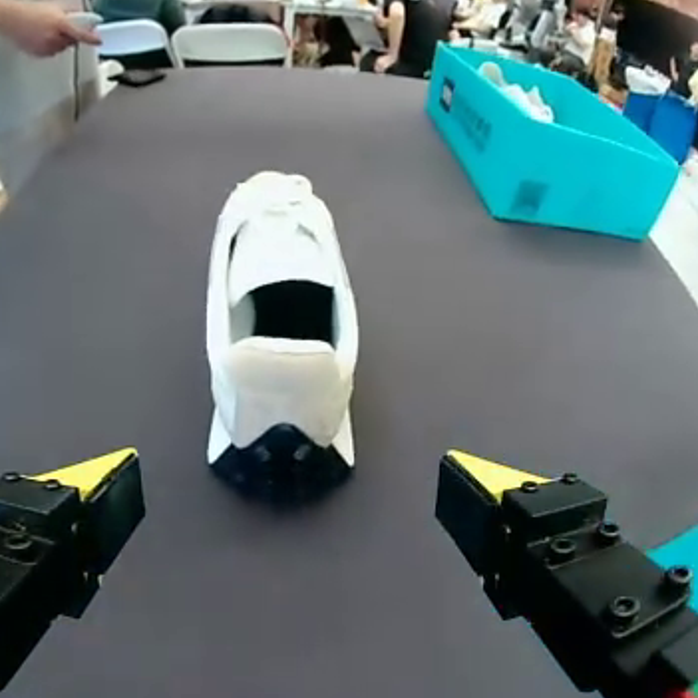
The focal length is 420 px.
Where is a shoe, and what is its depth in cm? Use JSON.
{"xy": [271, 213], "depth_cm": 29.4}
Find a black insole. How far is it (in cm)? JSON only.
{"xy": [293, 309], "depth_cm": 28.6}
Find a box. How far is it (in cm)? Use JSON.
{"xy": [585, 170], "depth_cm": 40.2}
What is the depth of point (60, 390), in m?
0.288
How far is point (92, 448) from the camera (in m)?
0.259
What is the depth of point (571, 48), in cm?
306.8
